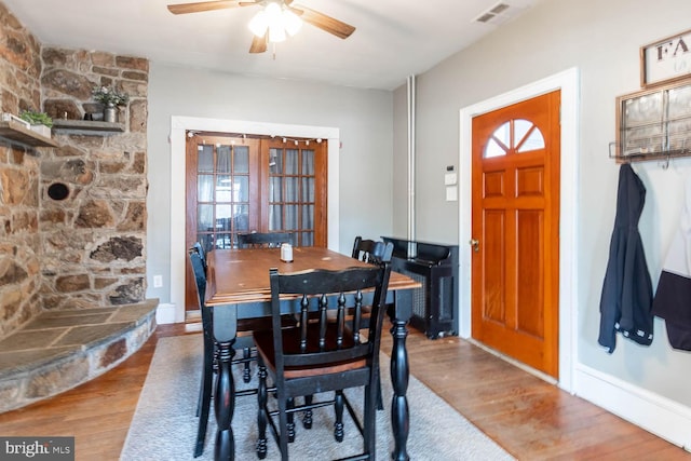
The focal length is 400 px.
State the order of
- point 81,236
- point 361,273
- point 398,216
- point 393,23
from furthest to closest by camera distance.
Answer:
point 398,216, point 81,236, point 393,23, point 361,273

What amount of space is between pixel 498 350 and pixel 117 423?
2.68 metres

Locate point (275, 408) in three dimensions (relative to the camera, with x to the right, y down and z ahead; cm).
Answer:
(-41, 104, 235)

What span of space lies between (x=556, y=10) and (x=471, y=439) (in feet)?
8.80

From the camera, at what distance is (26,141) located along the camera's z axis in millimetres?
3154

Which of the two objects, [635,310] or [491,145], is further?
[491,145]

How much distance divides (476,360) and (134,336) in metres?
2.72

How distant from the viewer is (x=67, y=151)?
3.67m

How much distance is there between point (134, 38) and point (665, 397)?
441 cm

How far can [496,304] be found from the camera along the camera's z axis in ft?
10.7

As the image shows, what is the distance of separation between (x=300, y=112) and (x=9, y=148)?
101 inches

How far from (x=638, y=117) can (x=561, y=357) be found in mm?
1520

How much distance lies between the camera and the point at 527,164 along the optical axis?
2.91 meters

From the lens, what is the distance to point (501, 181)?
318 centimetres

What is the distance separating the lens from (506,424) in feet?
7.11

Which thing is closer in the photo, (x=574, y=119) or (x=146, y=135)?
(x=574, y=119)

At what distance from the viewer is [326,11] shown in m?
2.89

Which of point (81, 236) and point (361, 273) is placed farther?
point (81, 236)

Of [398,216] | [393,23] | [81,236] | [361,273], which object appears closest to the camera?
[361,273]

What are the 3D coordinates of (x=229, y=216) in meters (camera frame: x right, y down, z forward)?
(-1.24, -0.15, 4.30)

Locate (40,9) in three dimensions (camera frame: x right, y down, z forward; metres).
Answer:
(-2.20, -1.59, 2.89)

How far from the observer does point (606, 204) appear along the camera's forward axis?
7.64ft

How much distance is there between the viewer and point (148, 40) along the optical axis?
3.41 m
